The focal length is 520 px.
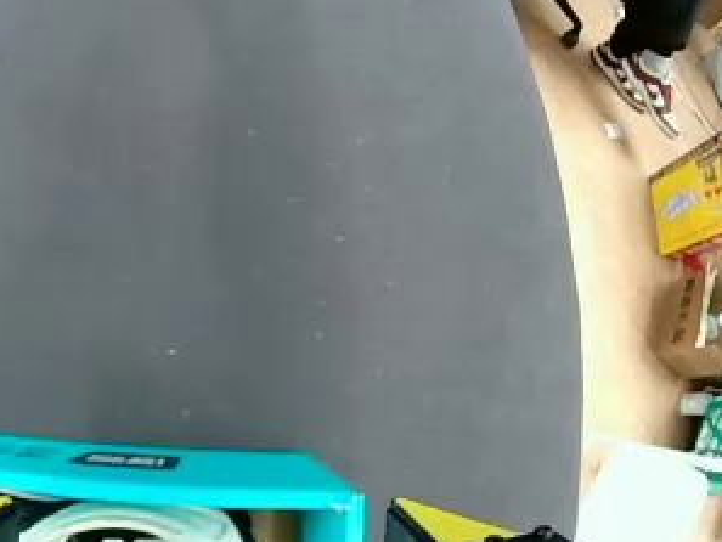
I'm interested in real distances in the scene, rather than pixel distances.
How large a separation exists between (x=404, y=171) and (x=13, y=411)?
1.123ft

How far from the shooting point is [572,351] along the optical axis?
1.332 feet

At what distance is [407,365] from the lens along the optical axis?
0.364 m

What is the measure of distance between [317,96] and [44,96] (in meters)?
0.222

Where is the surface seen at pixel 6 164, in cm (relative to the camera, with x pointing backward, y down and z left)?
(-32.2, -9.0, 26.6)

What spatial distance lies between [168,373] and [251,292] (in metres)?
0.079

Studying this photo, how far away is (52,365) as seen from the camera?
29.9 cm

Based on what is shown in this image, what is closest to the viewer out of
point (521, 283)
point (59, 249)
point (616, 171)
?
point (59, 249)

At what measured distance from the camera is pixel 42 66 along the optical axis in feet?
1.142

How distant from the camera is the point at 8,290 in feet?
0.991

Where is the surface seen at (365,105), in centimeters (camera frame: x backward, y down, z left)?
(-40.7, -13.4, -0.9)

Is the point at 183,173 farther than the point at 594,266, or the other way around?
the point at 594,266

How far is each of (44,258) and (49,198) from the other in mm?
48

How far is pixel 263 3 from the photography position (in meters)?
0.412

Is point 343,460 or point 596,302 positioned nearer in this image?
point 343,460

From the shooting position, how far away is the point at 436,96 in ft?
1.404

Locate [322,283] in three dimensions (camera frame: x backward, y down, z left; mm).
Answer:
(-362, 9, 27)

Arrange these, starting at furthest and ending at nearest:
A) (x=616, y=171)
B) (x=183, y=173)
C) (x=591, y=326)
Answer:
1. (x=616, y=171)
2. (x=591, y=326)
3. (x=183, y=173)

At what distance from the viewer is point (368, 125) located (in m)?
0.403

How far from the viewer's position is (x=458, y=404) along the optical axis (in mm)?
368

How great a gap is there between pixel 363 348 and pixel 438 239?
104 mm

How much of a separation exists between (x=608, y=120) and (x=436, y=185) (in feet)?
4.760

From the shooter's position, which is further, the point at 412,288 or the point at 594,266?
the point at 594,266
